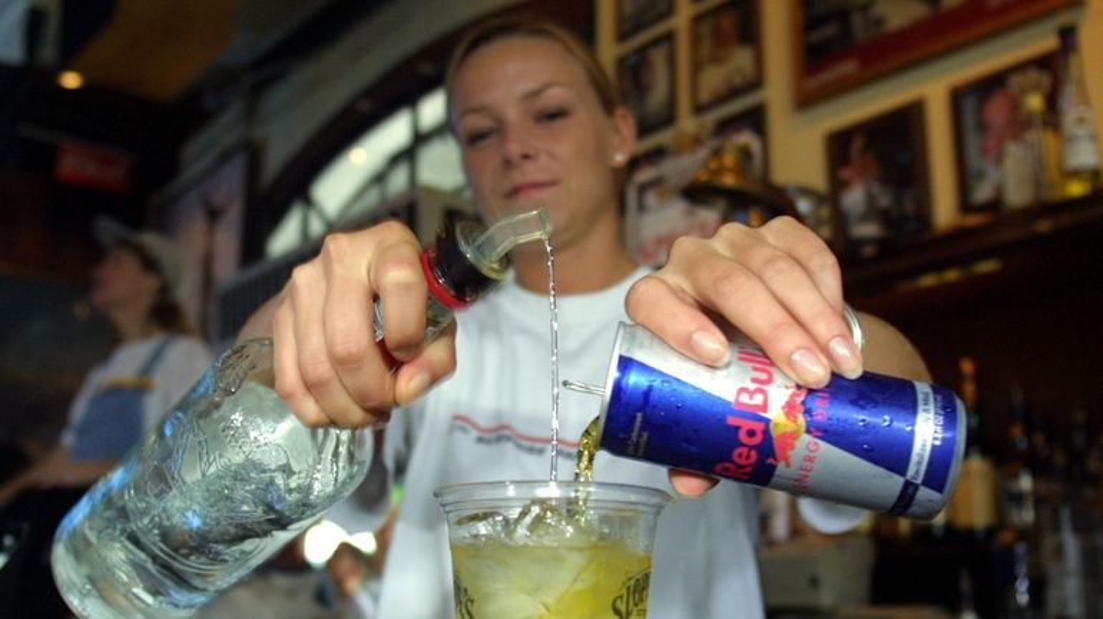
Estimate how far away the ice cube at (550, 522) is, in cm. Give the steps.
Edges: (507, 525), (586, 525)
Real span ≈ 5.0 cm
Apparent span = 586 − 507 = 79 px
Focal length ≈ 1020 px
Distance = focal length × real span / apparent span = 1020 × 5.0 / 79 = 64.6 cm
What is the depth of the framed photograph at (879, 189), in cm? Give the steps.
Edges: (877, 116), (876, 254)
Real span ≈ 31.9 cm
Apparent span = √((877 − 876)² + (254 − 116)²) = 138 px
Distance = focal length × real span / apparent span = 1020 × 31.9 / 138 = 235.8 cm
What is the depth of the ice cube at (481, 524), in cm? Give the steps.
Edges: (451, 526), (512, 526)
Real span ≈ 3.9 cm
Apparent span = 512 − 451 = 61 px
Distance = focal length × real span / apparent span = 1020 × 3.9 / 61 = 65.2 cm
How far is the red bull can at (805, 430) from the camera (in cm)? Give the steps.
Edges: (605, 386), (962, 459)
Real span ≈ 24.2 cm
Apparent span = √((962 − 605)² + (459 − 386)²) = 364 px
Distance = focal length × real span / apparent span = 1020 × 24.2 / 364 = 67.8 cm
